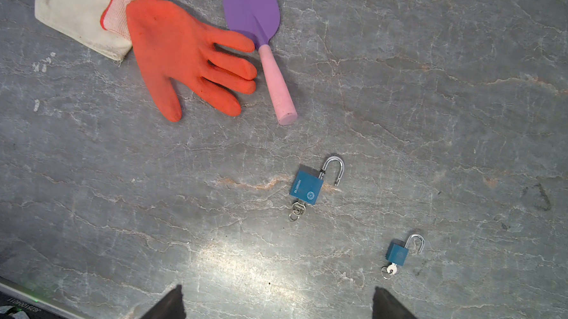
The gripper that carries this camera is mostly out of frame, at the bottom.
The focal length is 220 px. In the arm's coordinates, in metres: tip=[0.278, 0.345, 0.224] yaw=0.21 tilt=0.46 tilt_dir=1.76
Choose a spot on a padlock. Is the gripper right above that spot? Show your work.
Padlock: pixel (307, 184)
Where the gripper would land: (274, 215)
Offset right in the image: about 0.046 m
Offset up in the image: about 0.041 m
Image right, in the arm's axes = (cos(yaw), sin(yaw)) = (cos(0.21), sin(0.21)) = (0.978, 0.208)
Image up, in the arm's axes = (-sin(yaw), cos(yaw)) = (-0.208, 0.978)
Move = offset right * image right + offset up * image up = 0.046 * (0.978, 0.208) + 0.041 * (-0.208, 0.978) = (0.036, 0.050) m
Goal = tip + move = (0.278, 0.345) + (0.036, 0.050) = (0.314, 0.395) m
Length of the move = sqrt(0.036^2 + 0.050^2) = 0.062 m
Lined up (within 0.02 m)? 0.062 >= 0.02, so no
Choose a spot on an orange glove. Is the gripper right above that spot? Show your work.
Orange glove: pixel (173, 40)
Where the gripper would land: (274, 215)
Offset right in the image: about -0.129 m
Offset up in the image: about 0.212 m
Image right, in the arm's axes = (cos(yaw), sin(yaw)) = (cos(0.21), sin(0.21)) = (0.978, 0.208)
Image up, in the arm's axes = (-sin(yaw), cos(yaw)) = (-0.208, 0.978)
Move = offset right * image right + offset up * image up = -0.129 * (0.978, 0.208) + 0.212 * (-0.208, 0.978) = (-0.170, 0.181) m
Goal = tip + move = (0.278, 0.345) + (-0.170, 0.181) = (0.108, 0.526) m
Length of the move = sqrt((-0.170)^2 + 0.181^2) = 0.248 m
Lined up (within 0.02 m)? 0.248 >= 0.02, so no
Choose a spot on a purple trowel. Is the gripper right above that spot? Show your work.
Purple trowel: pixel (250, 10)
Where the gripper would land: (274, 215)
Offset right in the image: about -0.033 m
Offset up in the image: about 0.260 m
Image right, in the arm's axes = (cos(yaw), sin(yaw)) = (cos(0.21), sin(0.21)) = (0.978, 0.208)
Image up, in the arm's axes = (-sin(yaw), cos(yaw)) = (-0.208, 0.978)
Move = offset right * image right + offset up * image up = -0.033 * (0.978, 0.208) + 0.260 * (-0.208, 0.978) = (-0.086, 0.247) m
Goal = tip + move = (0.278, 0.345) + (-0.086, 0.247) = (0.192, 0.592) m
Length of the move = sqrt((-0.086)^2 + 0.247^2) = 0.262 m
Lined up (within 0.02 m)? 0.262 >= 0.02, so no
